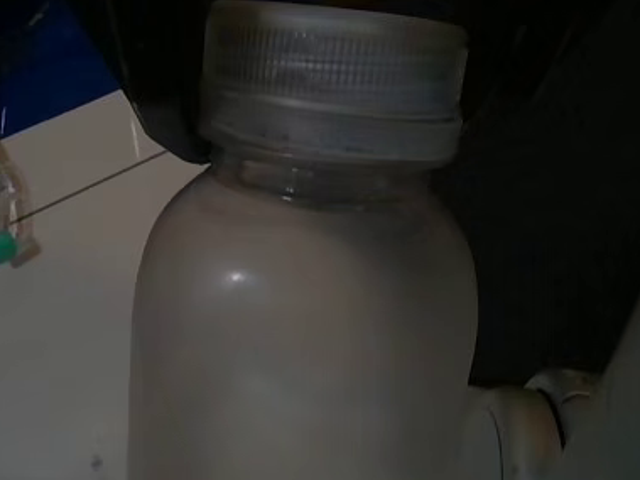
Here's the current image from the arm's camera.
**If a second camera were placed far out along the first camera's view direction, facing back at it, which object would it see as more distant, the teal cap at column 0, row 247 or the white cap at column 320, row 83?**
the white cap

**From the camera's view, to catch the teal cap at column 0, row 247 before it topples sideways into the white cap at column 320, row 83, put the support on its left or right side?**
right

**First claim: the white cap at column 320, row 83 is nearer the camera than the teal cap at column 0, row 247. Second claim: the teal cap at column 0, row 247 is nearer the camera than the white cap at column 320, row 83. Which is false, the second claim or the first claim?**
the second claim

